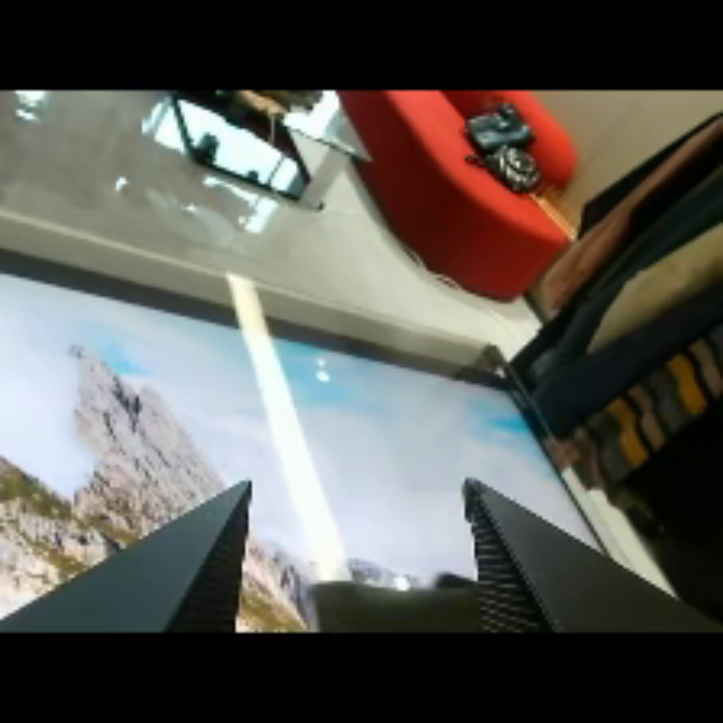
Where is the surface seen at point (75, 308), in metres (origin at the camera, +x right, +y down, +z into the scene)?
(-0.311, -0.077, 0.915)

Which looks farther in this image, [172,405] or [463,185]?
[463,185]

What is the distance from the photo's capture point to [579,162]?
4090mm

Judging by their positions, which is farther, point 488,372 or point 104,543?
point 488,372

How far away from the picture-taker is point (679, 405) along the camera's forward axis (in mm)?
1273

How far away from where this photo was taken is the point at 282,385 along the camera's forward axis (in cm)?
104.1

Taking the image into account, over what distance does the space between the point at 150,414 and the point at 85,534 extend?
190 millimetres

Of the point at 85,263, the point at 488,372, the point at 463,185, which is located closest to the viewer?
the point at 85,263

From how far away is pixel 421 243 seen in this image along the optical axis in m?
3.887

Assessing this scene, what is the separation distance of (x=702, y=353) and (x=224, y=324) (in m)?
0.779

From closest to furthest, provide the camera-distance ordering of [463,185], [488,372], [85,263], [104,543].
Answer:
[104,543] → [85,263] → [488,372] → [463,185]

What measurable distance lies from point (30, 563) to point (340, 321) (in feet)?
2.368

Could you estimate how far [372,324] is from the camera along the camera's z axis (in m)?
1.315

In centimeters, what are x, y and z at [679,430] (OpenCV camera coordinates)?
(56.2, 9.5, 127.8)

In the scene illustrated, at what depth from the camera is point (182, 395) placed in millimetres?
909

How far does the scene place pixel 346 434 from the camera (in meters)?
1.044

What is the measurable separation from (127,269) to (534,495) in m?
0.692

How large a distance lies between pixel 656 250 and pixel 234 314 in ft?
2.707

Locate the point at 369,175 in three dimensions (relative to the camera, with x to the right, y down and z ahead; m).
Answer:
(0.163, -1.061, 4.153)

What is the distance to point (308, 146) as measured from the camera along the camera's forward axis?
369.7cm

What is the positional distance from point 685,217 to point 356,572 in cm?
97.9

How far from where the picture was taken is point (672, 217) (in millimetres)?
1447

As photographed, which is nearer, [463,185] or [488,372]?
[488,372]
